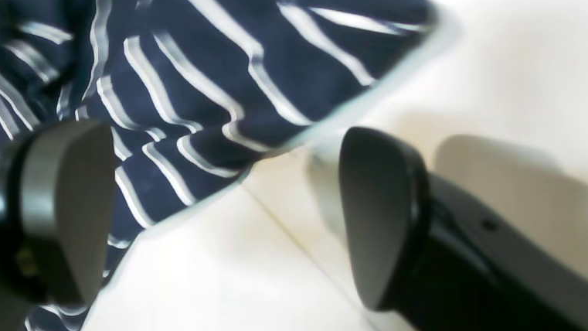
Q: Could you estimate how far pixel (33,224) is from the camera?
A: 6.9 centimeters
Q: Using depth, how far is pixel (2,29) from pixel (33,224)?
A: 24.6 centimeters
Q: What's the distance between pixel (25,57) and pixel (302,267)?
A: 21.0 centimeters
Q: Seen from the camera, which is farther off, pixel (2,29) or pixel (293,71)?
A: pixel (2,29)
Q: Camera-to-pixel (25,57) range?
A: 24.3 centimeters
Q: Give an estimate of the distance between pixel (519,33) and pixel (124,48).
A: 16.9 centimeters
Q: Is pixel (519,33) nearer the camera than pixel (124,48) is? Answer yes or no.
A: yes
